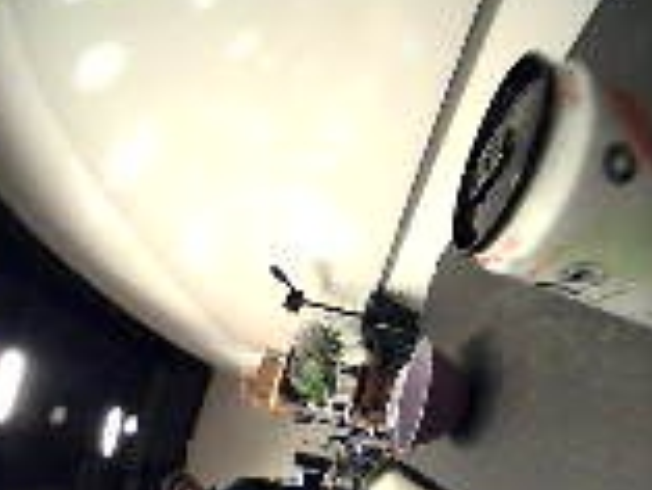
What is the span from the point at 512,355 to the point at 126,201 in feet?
5.35

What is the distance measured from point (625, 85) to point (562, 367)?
0.951 feet

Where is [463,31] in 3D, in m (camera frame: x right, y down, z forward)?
(0.197, -0.355, 0.433)

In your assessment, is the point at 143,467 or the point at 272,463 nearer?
the point at 143,467

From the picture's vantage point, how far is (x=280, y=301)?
173.6 cm

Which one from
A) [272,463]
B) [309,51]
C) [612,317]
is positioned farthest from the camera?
[272,463]

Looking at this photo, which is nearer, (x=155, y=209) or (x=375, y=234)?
(x=375, y=234)

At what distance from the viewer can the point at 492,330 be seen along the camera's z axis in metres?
0.39

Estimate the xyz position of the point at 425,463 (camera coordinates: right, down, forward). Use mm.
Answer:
(162, 385, 457)

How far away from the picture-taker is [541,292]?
0.939 ft

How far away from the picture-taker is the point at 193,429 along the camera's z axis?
19.133 ft

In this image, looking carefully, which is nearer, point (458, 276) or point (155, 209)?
point (458, 276)

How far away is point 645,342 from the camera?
127 millimetres

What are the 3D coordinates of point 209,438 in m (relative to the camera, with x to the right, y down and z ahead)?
(-2.582, 3.803, 5.730)

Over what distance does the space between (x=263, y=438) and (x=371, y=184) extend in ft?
20.88

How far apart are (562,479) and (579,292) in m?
0.21

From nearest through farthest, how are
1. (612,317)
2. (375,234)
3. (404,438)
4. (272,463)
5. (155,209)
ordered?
(612,317), (404,438), (375,234), (155,209), (272,463)

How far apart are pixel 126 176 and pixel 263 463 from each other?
19.967 ft

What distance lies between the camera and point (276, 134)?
79.7 cm

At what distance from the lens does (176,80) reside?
2.470 ft

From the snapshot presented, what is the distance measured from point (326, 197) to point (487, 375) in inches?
26.80

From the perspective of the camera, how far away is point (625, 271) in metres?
0.05

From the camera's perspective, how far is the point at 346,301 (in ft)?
4.75
